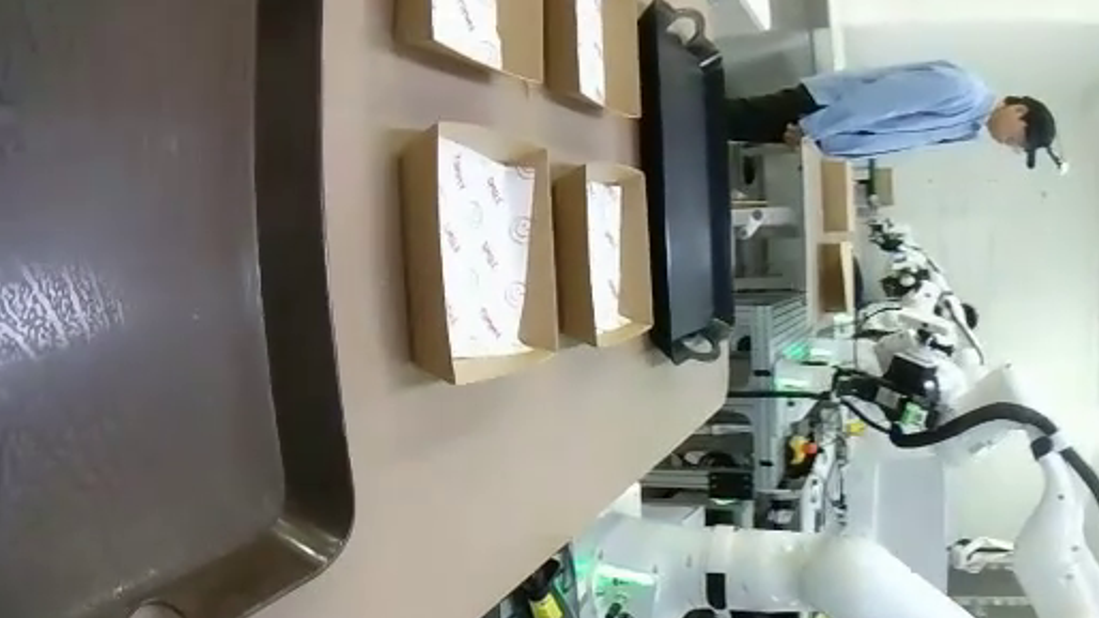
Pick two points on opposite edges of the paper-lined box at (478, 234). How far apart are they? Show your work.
Real size ≈ 15.4 cm
Edge pixels: (472, 127), (486, 377)
Apparent size = √((486 - 472)² + (377 - 127)²) = 250 px
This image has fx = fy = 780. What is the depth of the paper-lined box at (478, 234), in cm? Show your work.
Distance from the camera = focal length × real size / apparent size = 780 × 15.4 / 250 = 48.0 cm
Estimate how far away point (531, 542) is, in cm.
56.4
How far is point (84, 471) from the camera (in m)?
0.221
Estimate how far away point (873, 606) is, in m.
0.870
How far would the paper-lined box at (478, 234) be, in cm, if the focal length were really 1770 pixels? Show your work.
Distance from the camera = focal length × real size / apparent size = 1770 × 15.4 / 250 = 109.0 cm
